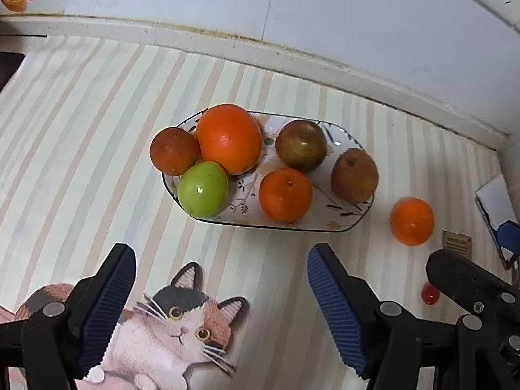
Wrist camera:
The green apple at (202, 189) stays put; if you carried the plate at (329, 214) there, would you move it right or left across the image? Left
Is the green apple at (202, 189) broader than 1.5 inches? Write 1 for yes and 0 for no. 1
